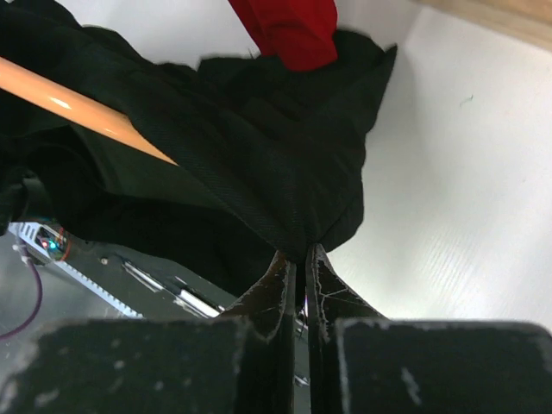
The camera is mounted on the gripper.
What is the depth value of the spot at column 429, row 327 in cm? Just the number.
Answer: 3.3
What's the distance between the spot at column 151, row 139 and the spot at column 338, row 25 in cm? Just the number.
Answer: 37.8
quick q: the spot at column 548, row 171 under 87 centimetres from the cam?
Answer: yes
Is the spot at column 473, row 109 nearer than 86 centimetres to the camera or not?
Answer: yes
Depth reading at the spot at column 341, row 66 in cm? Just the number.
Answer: 40.1
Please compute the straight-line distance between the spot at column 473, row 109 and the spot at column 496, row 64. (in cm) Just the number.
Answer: 5.4
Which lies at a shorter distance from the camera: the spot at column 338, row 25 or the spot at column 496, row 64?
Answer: spot at column 496, row 64
